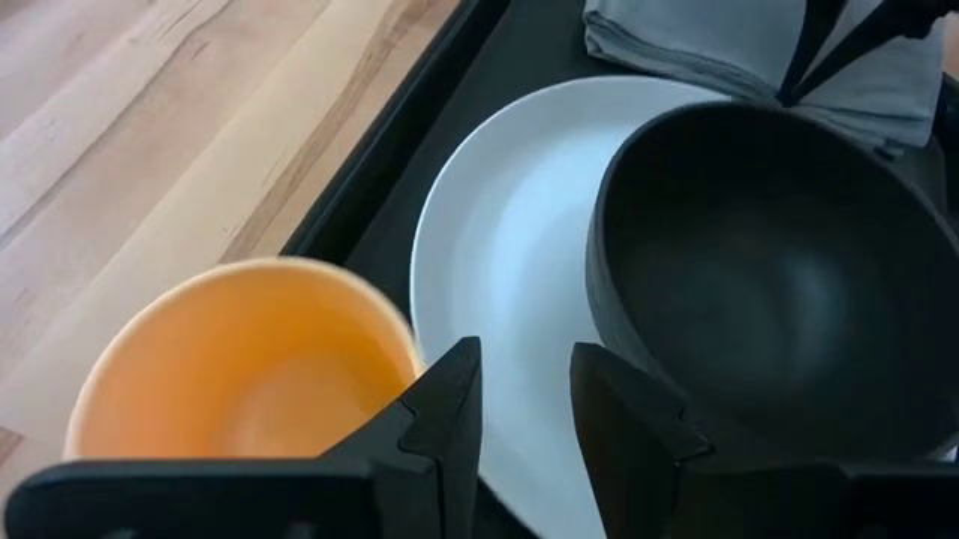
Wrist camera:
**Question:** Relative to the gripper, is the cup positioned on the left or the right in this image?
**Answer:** Left.

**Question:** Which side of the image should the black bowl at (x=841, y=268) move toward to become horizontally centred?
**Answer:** Left.

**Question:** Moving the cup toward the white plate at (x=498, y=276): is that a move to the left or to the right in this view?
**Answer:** Right.

